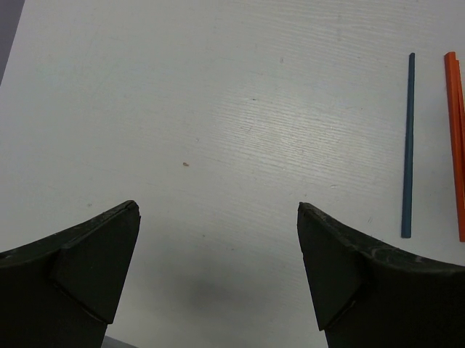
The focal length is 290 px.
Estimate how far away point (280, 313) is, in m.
0.294
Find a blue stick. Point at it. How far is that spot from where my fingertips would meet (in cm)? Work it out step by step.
Where the fingertips would meet: pixel (216, 208), depth ≈ 14.9 cm
Blue stick: pixel (405, 232), depth ≈ 27.8 cm
Ahead = object depth − fingertip depth = 27.8 − 14.9 = 12.9 cm
Right of the fingertips ≈ 18.1 cm
Down from the fingertips ≈ 3.8 cm
Straight-line distance = √(ahead² + right² + down²) = √(12.9² + 18.1² + 3.8²) = 22.5 cm
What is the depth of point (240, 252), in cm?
30.1
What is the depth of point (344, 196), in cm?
29.1
